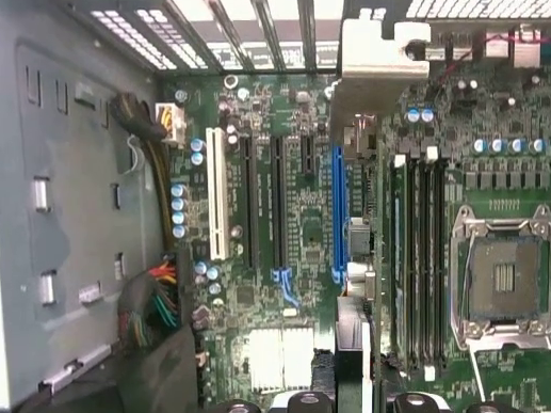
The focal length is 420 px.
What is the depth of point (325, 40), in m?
0.232
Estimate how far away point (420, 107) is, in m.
0.287
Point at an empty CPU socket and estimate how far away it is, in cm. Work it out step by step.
Pixel: (504, 274)
Edges: (504, 218), (504, 332)
Apparent span = 332 - 218 = 114 px
True span ≈ 8.1 cm
Distance = focal length · true span / apparent span = 420 · 8.1 / 114 = 29.8 cm
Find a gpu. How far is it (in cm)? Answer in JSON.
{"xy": [351, 402], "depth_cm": 12.7}
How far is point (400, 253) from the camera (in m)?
0.281
